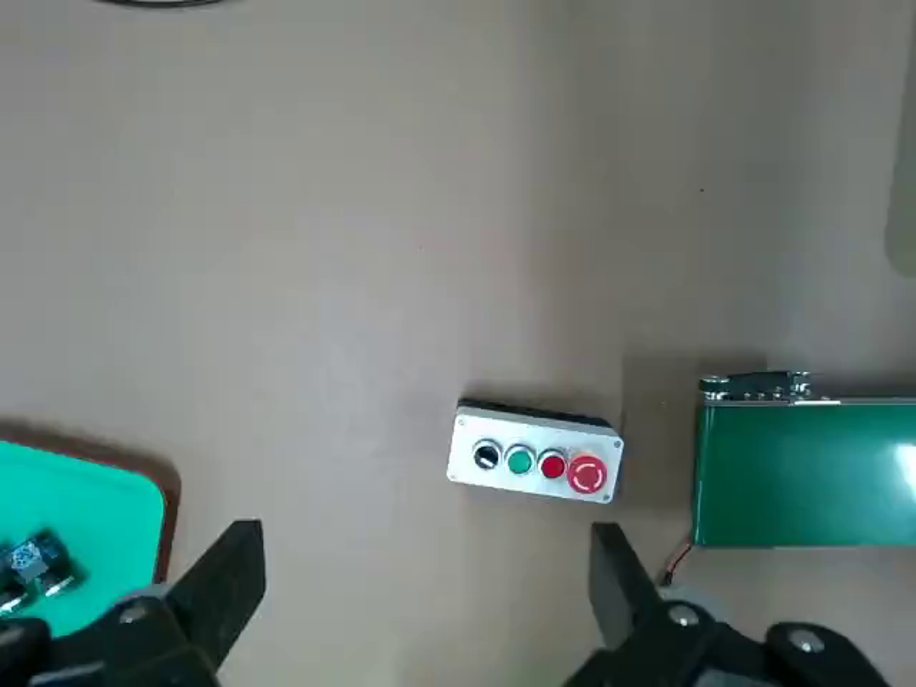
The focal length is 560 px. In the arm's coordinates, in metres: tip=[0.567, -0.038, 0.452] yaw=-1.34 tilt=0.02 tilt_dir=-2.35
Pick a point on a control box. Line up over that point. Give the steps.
Control box: pixel (507, 447)
Where the gripper would land: (456, 339)
Gap right in the picture ≈ 0.051 m
Gap up in the picture ≈ -0.100 m
Picture right, in the arm's axes = (cos(yaw), sin(yaw)) = (cos(-1.34), sin(-1.34)) = (0.229, -0.973)
Picture up, in the arm's axes = (-sin(yaw), cos(yaw)) = (0.973, 0.229)
Move = gap right × picture right + gap up × picture up = 0.051 × (0.229, -0.973) + (-0.100) × (0.973, 0.229) = (-0.086, -0.073) m
Goal = tip + move = (0.567, -0.038) + (-0.086, -0.073) = (0.481, -0.111) m
Distance to move = √((-0.086)² + (-0.073)²) = 0.113 m
Lined up already (within 0.02 m)? 0.113 ≥ 0.02, so no
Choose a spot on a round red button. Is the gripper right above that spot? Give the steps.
Round red button: pixel (587, 475)
Where the gripper would land: (456, 339)
Gap right in the picture ≈ 0.128 m
Gap up in the picture ≈ -0.124 m
Picture right, in the arm's axes = (cos(yaw), sin(yaw)) = (cos(-1.34), sin(-1.34)) = (0.229, -0.973)
Picture up, in the arm's axes = (-sin(yaw), cos(yaw)) = (0.973, 0.229)
Move = gap right × picture right + gap up × picture up = 0.128 × (0.229, -0.973) + (-0.124) × (0.973, 0.229) = (-0.091, -0.153) m
Goal = tip + move = (0.567, -0.038) + (-0.091, -0.153) = (0.476, -0.191) m
Distance to move = √((-0.091)² + (-0.153)²) = 0.178 m
Lined up (within 0.02 m)? 0.178 ≥ 0.02, so no
